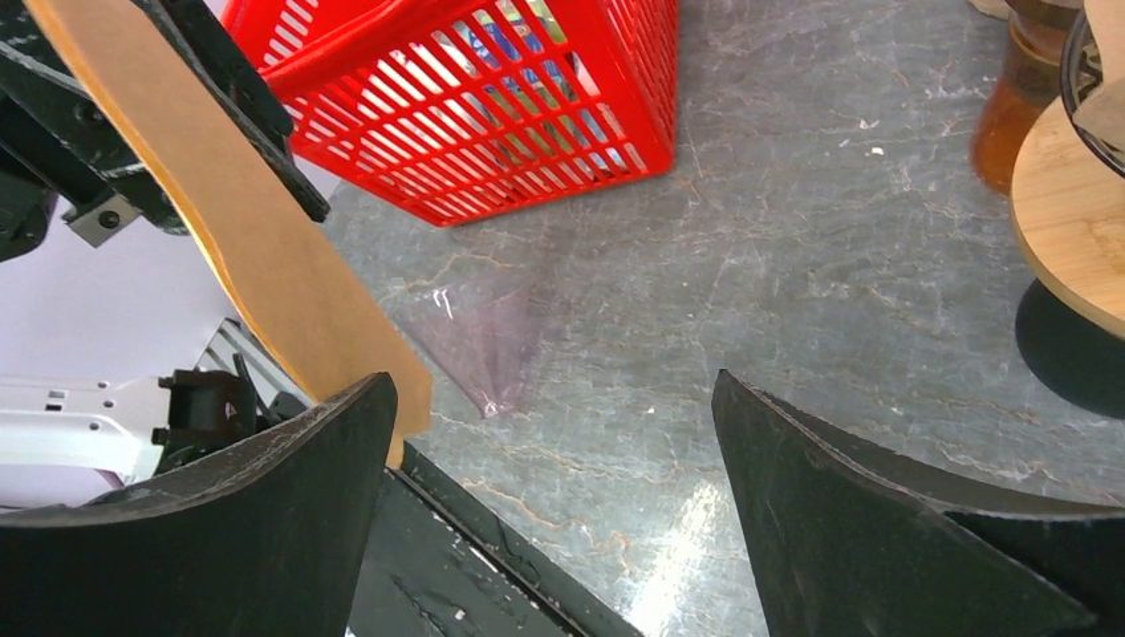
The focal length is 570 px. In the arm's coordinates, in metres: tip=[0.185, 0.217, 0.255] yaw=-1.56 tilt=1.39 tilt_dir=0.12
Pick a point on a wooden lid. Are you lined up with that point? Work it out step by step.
Wooden lid: pixel (1068, 191)
Where the gripper would land if lowered straight down: (769, 511)
Error right in the picture ≈ 0.146 m
Error up in the picture ≈ 0.073 m
Picture right, in the arm's axes = (cos(yaw), sin(yaw)) = (cos(-1.56), sin(-1.56)) = (0.011, -1.000)
Picture up, in the arm's axes = (-sin(yaw), cos(yaw)) = (1.000, 0.011)
Move = error right * picture right + error up * picture up = 0.146 * (0.011, -1.000) + 0.073 * (1.000, 0.011) = (0.075, -0.145) m
New position = tip + move = (0.185, 0.217) + (0.075, -0.145) = (0.260, 0.072) m
Length of the move = sqrt(0.075^2 + (-0.145)^2) = 0.163 m
Lined up (within 0.02 m)? 0.163 >= 0.02, so no
